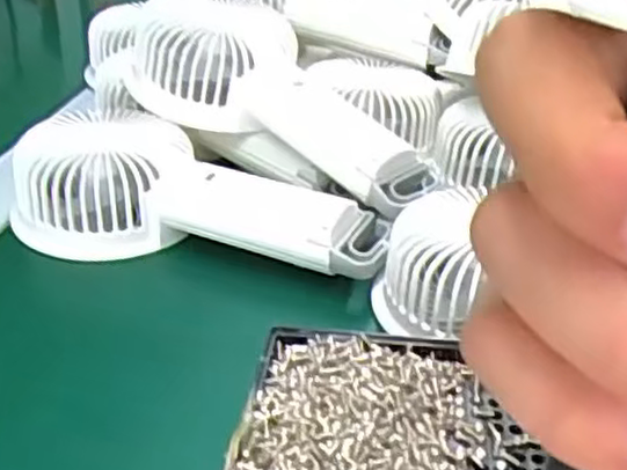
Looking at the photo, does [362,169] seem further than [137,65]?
No

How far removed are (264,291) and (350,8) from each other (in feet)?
0.666

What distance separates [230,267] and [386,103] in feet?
0.438

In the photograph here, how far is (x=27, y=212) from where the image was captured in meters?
0.374

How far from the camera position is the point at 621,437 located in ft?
0.412

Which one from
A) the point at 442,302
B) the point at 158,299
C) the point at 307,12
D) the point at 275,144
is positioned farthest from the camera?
the point at 307,12

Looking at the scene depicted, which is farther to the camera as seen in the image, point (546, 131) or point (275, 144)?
point (275, 144)

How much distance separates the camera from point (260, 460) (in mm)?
248

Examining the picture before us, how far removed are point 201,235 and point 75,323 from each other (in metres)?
0.065

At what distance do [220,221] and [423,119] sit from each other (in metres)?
0.132

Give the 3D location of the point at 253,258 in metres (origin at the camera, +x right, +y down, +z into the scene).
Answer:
(-0.026, 0.010, 0.363)

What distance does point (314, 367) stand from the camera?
279mm

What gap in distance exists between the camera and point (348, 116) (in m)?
0.395

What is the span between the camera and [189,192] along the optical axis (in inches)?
14.40

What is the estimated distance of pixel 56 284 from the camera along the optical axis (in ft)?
1.211

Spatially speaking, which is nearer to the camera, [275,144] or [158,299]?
[158,299]

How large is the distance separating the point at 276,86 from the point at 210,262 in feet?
0.301

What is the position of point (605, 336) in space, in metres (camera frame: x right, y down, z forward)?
(0.042, 0.015, 0.118)

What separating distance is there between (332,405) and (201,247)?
132 mm

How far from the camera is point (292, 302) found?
13.87 inches

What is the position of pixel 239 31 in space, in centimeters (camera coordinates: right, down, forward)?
(-3.6, -9.9, 40.7)

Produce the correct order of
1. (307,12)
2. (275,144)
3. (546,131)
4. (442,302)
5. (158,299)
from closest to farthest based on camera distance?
(546,131) → (442,302) → (158,299) → (275,144) → (307,12)

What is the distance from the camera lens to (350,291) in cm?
34.9
